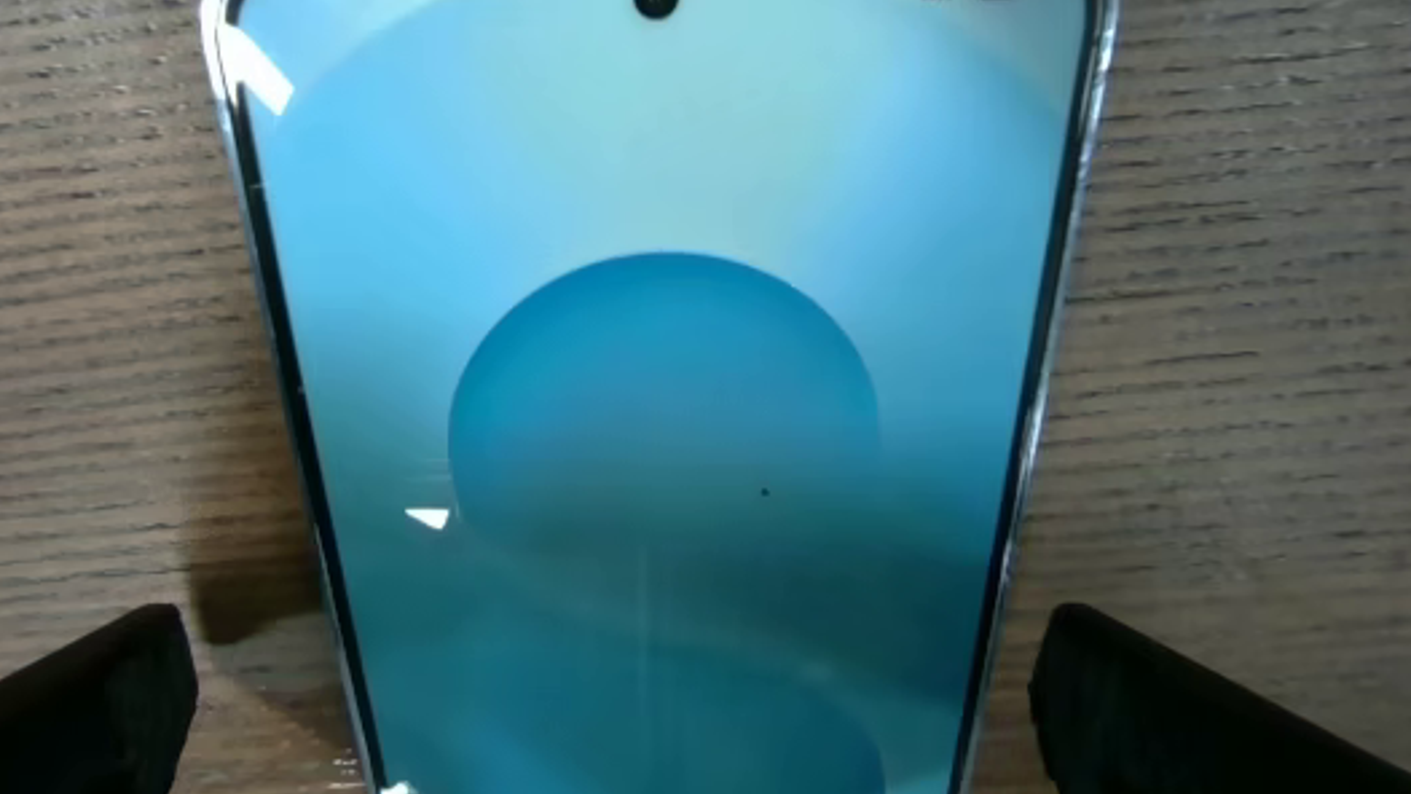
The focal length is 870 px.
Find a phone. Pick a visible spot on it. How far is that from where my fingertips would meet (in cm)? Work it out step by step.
Where the fingertips would meet: at (612, 651), depth: about 9.5 cm
Phone: at (658, 156), depth: about 7.6 cm
Ahead = object depth - fingertip depth = 7.6 - 9.5 = -1.9 cm
Right of the fingertips: about 0.4 cm
Down from the fingertips: about -5.0 cm
Total distance = sqrt(ahead^2 + right^2 + down^2) = sqrt((-1.9)^2 + 0.4^2 + (-5.0)^2) = 5.4 cm
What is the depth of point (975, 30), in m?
0.073
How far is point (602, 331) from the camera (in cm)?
8.2
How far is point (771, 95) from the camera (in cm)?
7.4
